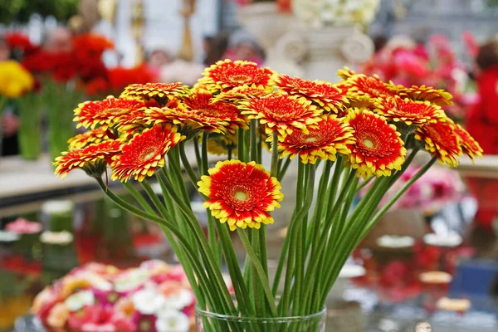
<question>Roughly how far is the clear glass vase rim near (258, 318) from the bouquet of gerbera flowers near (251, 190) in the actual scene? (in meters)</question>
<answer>approx. 0.152 m</answer>
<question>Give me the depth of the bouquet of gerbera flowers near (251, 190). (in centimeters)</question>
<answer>approx. 128.5 cm</answer>
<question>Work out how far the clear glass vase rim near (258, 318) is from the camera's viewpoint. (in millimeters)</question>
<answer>approx. 1321 mm</answer>
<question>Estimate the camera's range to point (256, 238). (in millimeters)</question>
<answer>approx. 1333 mm</answer>
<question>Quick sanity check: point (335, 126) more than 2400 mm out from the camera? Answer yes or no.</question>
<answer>no</answer>
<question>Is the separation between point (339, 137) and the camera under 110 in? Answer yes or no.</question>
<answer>yes</answer>
